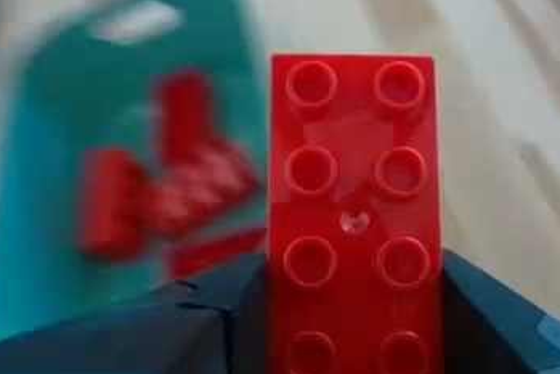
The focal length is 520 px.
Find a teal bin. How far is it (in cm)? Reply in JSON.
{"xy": [92, 71], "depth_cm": 33.1}
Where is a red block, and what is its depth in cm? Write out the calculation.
Position in the image: (352, 336)
Edge pixels: (270, 227), (438, 227)
Size in pixels = 438 − 270 = 168 px
Actual size ≈ 2.8 cm
Distance = focal length × actual size / size in pixels = 520 × 2.8 / 168 = 8.7 cm
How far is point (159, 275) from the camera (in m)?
0.291
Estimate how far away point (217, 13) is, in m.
0.311
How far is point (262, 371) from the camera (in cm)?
6.8
